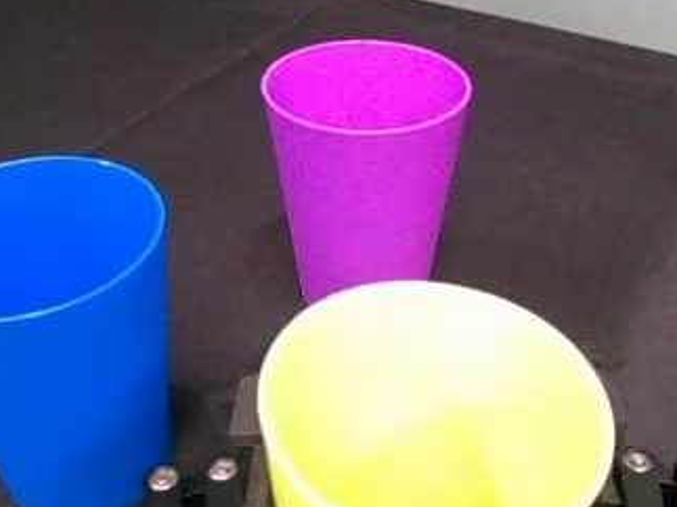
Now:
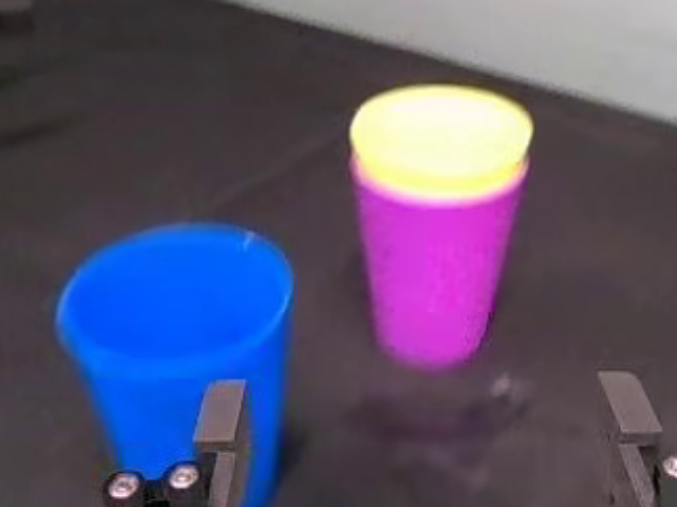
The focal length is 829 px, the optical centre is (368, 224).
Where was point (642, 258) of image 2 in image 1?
[561, 173]
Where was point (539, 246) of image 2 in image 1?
hidden
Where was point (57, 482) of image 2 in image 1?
out of view
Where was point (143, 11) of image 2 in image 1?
out of view
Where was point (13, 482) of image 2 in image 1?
out of view
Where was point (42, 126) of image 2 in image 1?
out of view
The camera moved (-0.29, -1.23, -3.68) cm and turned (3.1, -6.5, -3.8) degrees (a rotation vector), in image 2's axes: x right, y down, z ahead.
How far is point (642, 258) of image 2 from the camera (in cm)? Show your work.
In image 1: (561, 173)
Lens distortion: small
With the camera's turn undone = (561, 173) rotated by (-3.1, 6.5, 3.8) degrees = (664, 233)
Shift in y = 233 − 258 = -25 px
Pixels from centre = 233 − 224 = 9 px
Depth = (focal length × move down − pixels from centre × move ahead) / shift = (829 × (-1.23) − 9 × (-3.68)) / (-25) = (-1019.67 − (-33.12)) / (-25) = -986.55 / (-25) = 39.5 cm
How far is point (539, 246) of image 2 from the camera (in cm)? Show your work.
In image 1: hidden, so can't triangulate
Estimated depth ≈ 39.9 cm
